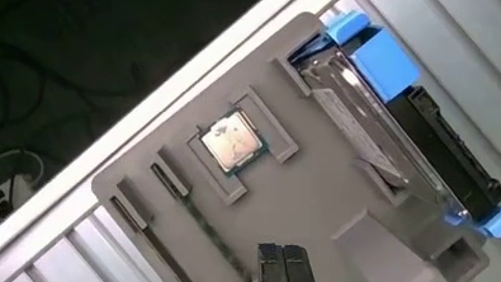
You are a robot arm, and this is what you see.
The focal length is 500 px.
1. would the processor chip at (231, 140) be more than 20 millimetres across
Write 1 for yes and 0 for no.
1
